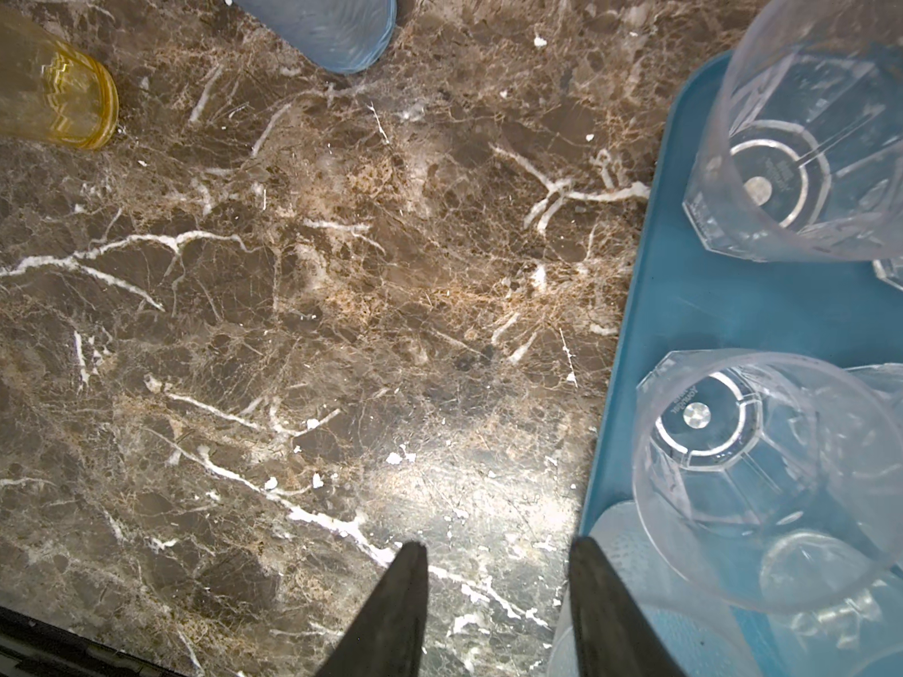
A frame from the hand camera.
[request] Is the blue tray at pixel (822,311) positioned less than 100 mm from the arm's fingertips? True or false?
[reply] False
[request] Side offset from my fingertips to the frosted tumbler at pixel (868,94)? Roughly is fine.
[reply] 143 mm to the right
[request] Determine if the end effector, advanced 80 mm along its pointing direction, would still be short of the frosted tumbler at pixel (868,94). True or false?
[reply] True
